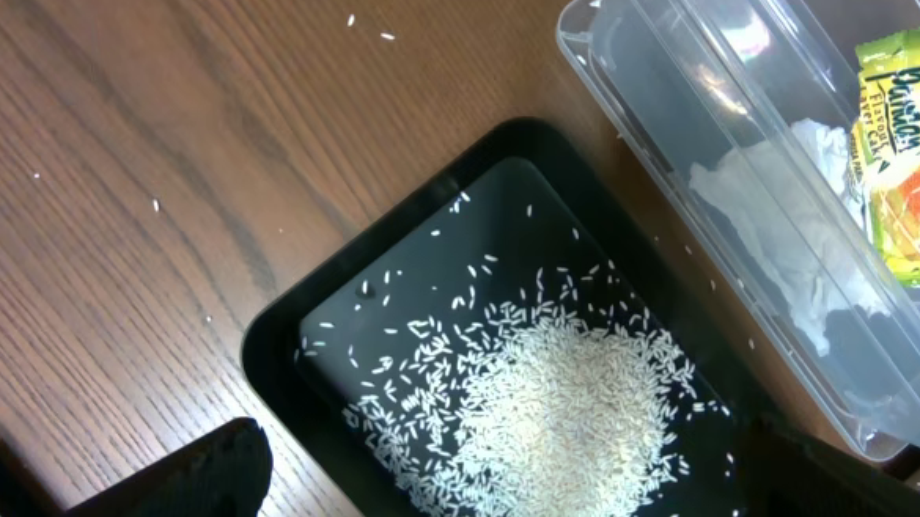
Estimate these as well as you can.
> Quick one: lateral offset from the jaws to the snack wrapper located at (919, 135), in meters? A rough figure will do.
Right: 0.21m
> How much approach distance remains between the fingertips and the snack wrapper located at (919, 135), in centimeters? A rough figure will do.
19cm
